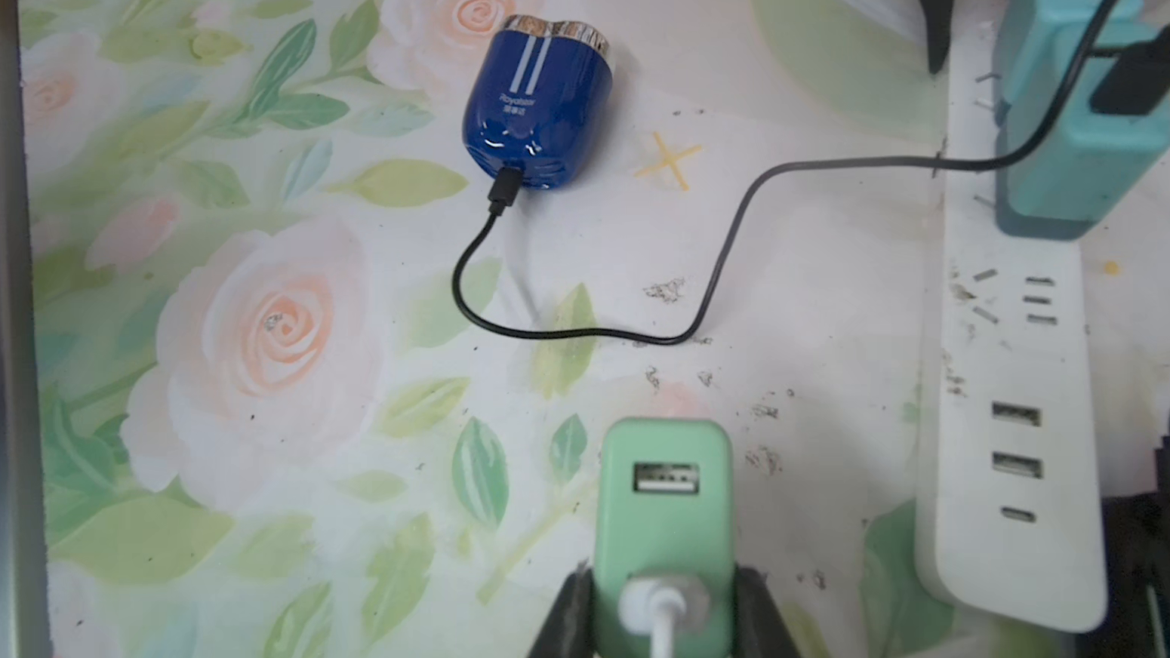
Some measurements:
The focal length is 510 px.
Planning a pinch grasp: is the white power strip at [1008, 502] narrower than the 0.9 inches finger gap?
No
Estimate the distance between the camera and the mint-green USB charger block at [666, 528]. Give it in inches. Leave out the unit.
3.1
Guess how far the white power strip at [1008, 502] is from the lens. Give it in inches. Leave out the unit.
5.6
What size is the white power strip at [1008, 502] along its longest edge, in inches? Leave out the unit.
4.3
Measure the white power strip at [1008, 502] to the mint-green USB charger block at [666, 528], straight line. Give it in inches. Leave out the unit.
4.7
